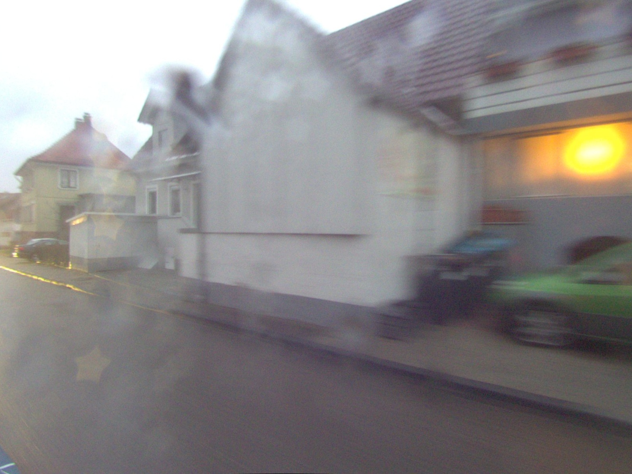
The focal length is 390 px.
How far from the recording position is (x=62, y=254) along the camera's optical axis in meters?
18.5

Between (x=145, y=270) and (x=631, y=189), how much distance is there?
16234 millimetres

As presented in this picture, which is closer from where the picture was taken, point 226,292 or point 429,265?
point 429,265

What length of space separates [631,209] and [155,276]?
14492 millimetres

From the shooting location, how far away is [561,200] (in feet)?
26.1

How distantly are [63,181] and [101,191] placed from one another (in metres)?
3.15

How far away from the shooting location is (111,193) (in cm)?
3463

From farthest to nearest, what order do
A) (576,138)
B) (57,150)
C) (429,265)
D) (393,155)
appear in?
(57,150), (576,138), (429,265), (393,155)

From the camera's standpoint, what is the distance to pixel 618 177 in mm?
7496

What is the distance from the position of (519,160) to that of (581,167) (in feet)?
3.39

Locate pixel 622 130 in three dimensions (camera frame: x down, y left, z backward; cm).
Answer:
(-186, -545, -747)

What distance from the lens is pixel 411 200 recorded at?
654 centimetres

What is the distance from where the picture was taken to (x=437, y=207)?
7.31m

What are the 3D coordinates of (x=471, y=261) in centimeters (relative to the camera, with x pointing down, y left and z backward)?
(42, -270, -715)

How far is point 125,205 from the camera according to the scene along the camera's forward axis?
35531 millimetres

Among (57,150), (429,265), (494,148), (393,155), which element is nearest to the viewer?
(393,155)

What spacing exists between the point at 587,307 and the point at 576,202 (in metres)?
3.68

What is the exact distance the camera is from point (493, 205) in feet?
27.8

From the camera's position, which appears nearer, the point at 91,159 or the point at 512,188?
the point at 512,188

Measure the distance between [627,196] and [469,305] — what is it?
12.1 ft

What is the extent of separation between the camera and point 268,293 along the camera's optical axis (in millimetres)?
7096

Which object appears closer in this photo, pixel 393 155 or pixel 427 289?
pixel 393 155

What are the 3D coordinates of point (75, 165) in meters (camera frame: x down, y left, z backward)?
(-5.93, 20.59, -32.24)
